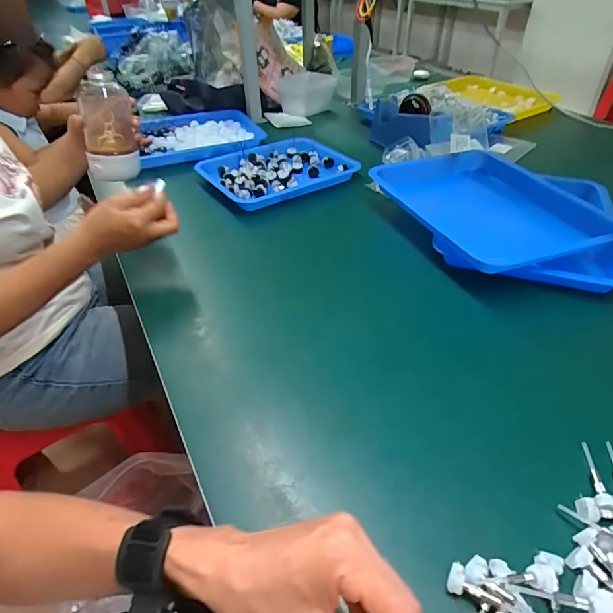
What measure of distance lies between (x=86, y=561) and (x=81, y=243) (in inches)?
14.87

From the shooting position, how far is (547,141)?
108.4 cm

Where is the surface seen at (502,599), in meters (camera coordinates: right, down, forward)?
(0.135, 0.202, 0.292)

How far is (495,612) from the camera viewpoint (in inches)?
11.62

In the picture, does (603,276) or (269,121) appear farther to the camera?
(269,121)

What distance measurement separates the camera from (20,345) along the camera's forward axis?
639 mm

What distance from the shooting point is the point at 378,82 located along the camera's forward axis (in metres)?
1.384

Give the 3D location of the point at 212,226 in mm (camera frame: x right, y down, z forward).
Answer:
(-175, -149, 789)

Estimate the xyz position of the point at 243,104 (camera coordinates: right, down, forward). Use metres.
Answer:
(-0.183, -0.586, 1.230)

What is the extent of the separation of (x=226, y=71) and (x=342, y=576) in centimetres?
138.1

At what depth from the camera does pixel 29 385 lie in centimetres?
65.4

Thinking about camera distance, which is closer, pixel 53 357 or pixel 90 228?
pixel 90 228

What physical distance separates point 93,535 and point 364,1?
2.465 feet

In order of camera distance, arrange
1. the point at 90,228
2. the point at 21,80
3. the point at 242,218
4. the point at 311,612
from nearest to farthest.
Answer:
the point at 311,612 < the point at 90,228 < the point at 242,218 < the point at 21,80

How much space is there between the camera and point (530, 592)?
29.6cm

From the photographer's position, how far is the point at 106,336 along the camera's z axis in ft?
2.380

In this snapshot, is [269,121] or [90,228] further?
[269,121]

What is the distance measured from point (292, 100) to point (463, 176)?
0.627 metres

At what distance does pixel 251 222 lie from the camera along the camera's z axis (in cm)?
74.5

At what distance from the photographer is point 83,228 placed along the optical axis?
21.04 inches

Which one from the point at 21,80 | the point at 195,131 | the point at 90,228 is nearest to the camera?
the point at 90,228

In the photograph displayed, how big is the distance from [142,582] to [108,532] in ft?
0.150

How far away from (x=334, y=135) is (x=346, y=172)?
0.352 meters
